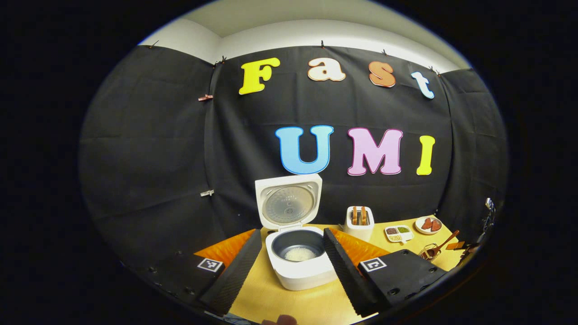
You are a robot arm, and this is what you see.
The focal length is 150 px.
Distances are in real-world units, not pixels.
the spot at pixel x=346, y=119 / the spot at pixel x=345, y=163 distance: 28.1 cm
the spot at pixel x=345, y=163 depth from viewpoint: 77.2 cm
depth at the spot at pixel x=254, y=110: 80.6 cm
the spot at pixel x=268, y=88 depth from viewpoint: 77.1 cm
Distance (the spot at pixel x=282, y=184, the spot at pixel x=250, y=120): 57.4 cm
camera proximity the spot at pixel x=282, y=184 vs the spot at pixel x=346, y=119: the spot at pixel x=282, y=184
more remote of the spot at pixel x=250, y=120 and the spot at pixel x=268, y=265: the spot at pixel x=250, y=120
